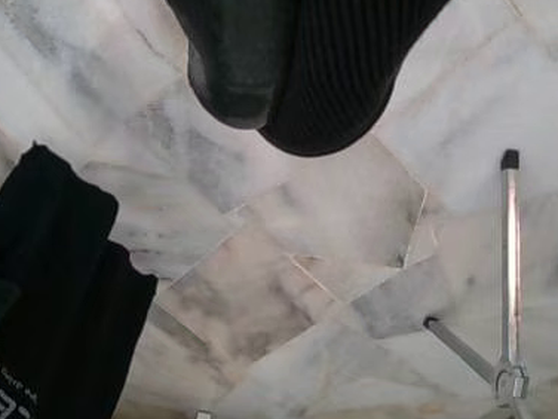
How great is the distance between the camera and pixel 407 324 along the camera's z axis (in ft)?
4.223

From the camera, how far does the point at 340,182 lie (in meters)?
1.042

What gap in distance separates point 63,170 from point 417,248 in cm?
65.1

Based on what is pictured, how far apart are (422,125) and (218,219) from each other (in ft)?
1.343

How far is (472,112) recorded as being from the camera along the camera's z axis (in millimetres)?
935

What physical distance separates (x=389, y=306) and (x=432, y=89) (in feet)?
1.680

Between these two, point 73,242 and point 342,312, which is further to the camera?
point 342,312

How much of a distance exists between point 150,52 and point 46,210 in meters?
0.282

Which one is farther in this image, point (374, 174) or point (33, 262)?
point (374, 174)

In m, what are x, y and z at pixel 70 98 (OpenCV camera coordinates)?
(-0.341, -0.181, 0.957)

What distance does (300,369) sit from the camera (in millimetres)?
1424

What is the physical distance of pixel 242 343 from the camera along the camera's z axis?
137.6 cm

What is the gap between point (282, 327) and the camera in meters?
1.324

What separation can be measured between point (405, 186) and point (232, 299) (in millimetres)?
458

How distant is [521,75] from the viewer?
89.1 centimetres

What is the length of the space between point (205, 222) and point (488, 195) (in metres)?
0.513

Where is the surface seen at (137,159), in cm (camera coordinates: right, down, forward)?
(-24.8, -8.7, 103.4)

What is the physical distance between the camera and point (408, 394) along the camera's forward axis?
1459 millimetres

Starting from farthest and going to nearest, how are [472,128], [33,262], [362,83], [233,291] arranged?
[233,291] → [472,128] → [33,262] → [362,83]

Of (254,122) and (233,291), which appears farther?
(233,291)

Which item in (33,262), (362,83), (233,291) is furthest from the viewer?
(233,291)

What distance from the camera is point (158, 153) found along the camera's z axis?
102.2cm

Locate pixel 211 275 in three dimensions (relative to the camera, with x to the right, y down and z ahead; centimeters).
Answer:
(-13.8, 13.5, 122.5)
